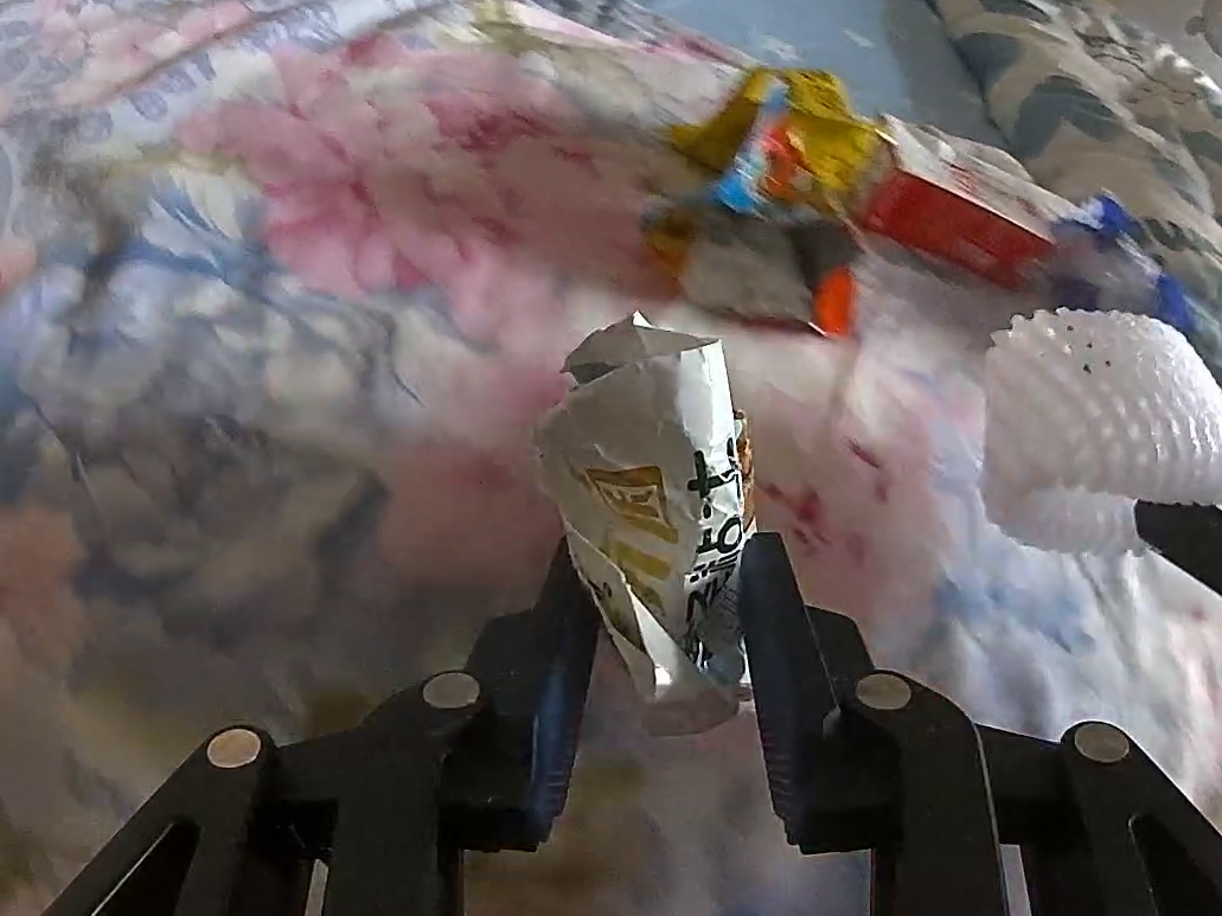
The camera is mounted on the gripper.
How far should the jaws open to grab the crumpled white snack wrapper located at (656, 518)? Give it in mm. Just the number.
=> 26
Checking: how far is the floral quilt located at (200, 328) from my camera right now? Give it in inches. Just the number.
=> 6
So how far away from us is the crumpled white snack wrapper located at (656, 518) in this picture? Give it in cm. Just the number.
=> 10
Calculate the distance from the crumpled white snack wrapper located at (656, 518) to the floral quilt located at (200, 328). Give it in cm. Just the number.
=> 13
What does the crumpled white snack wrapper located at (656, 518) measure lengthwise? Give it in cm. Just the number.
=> 6
